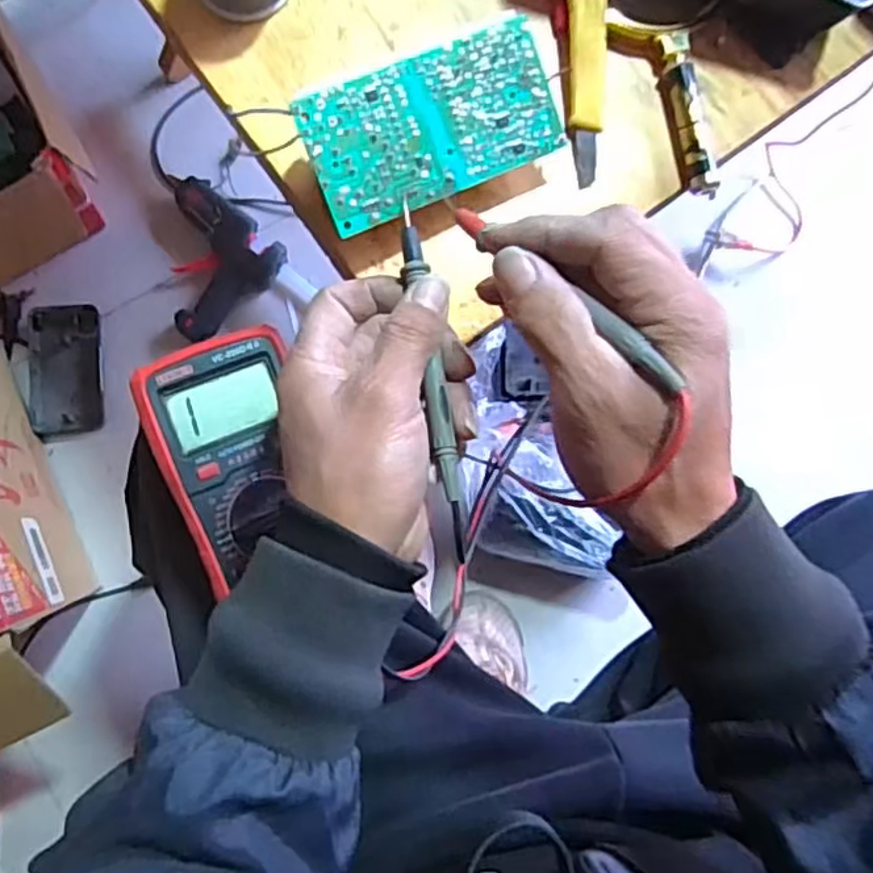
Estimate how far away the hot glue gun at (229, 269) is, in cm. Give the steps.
Edge pixels: (194, 177), (194, 342)
True span ~ 20.3 cm
Span in the image = 342 - 177 = 165 px
Focal length ~ 770 px
Depth = focal length * true span / span in the image = 770 * 20.3 / 165 = 94.7 cm
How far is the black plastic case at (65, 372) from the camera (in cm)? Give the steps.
Edge pixels: (61, 305), (68, 437)
True span ~ 16.1 cm
Span in the image = sqrt((68 - 61)**2 + (437 - 305)**2) = 132 px
Depth = focal length * true span / span in the image = 770 * 16.1 / 132 = 93.9 cm
